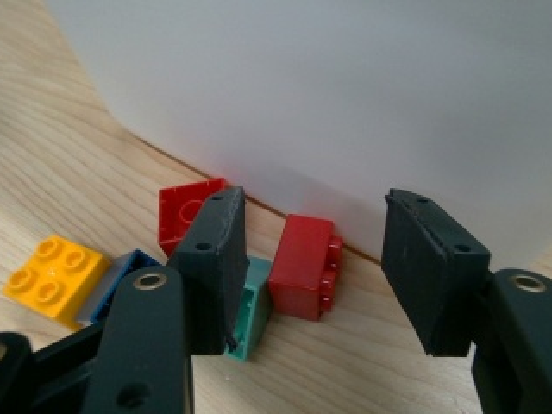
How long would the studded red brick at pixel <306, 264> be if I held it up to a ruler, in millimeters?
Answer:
Roughly 41 millimeters.
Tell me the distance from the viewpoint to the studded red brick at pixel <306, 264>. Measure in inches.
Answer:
I'd say 5.5 inches.
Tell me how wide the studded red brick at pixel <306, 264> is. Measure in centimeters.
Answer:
Best guess: 2.6 centimeters.
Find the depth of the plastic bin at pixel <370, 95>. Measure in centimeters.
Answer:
The camera is 9.7 centimeters from the plastic bin at pixel <370, 95>.
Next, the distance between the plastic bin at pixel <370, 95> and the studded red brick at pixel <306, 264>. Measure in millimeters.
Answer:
My estimate is 67 millimeters.
